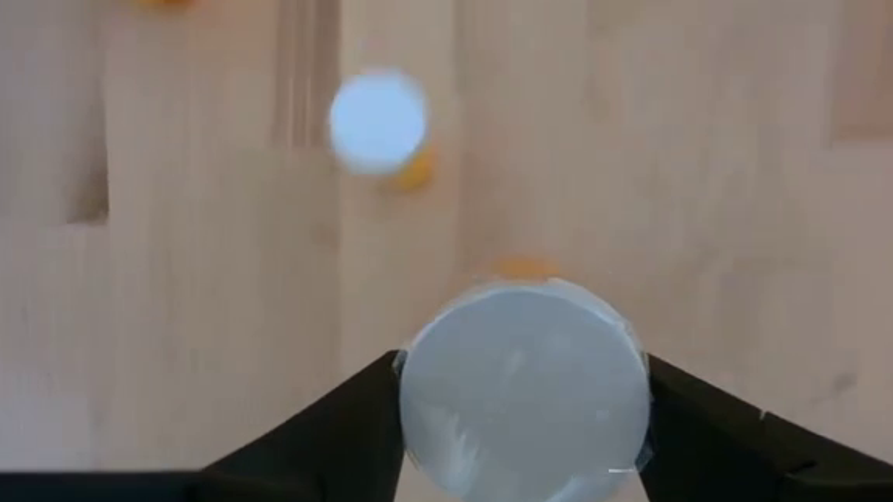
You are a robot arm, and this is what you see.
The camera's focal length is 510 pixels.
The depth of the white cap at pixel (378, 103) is thirteen centimetres.
